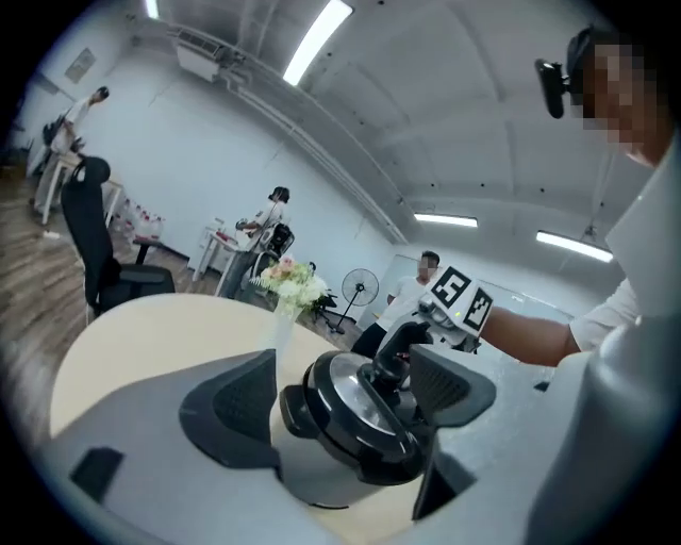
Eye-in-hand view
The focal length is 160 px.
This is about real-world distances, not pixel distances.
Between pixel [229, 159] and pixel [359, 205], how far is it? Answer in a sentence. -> That's roughly 2.96 meters.
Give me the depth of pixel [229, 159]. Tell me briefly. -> Maybe 2.10 meters.
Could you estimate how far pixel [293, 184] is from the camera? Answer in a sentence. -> It's 2.88 meters away.
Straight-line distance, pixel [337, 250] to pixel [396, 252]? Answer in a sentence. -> That's roughly 1.95 meters.
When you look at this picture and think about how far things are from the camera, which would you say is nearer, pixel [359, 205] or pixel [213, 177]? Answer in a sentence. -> I'd say pixel [213, 177].
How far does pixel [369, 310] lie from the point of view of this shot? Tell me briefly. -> 4.57 meters.
